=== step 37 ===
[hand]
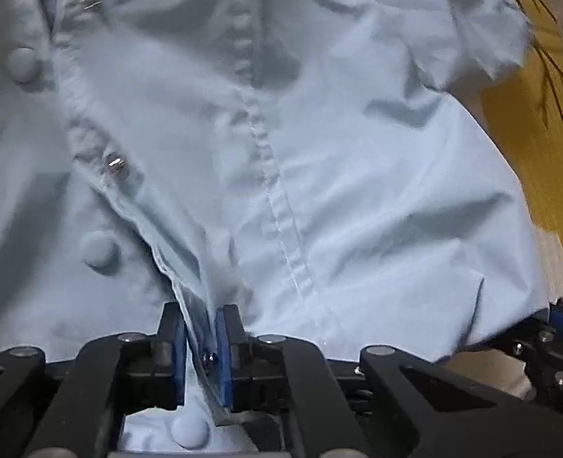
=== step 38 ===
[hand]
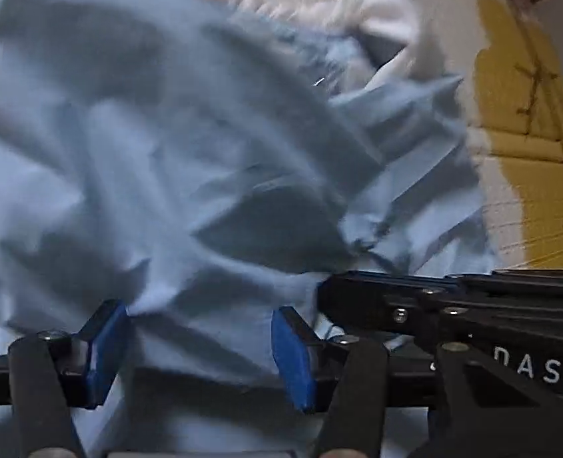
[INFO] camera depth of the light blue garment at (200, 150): 15.4 centimetres
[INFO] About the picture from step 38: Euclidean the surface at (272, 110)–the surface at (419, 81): 12.3 centimetres
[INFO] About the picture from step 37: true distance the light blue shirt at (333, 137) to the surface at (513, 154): 23.5 centimetres
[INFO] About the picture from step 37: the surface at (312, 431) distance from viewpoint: 7.3 centimetres
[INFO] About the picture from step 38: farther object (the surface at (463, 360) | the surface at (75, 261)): The surface at (75, 261)
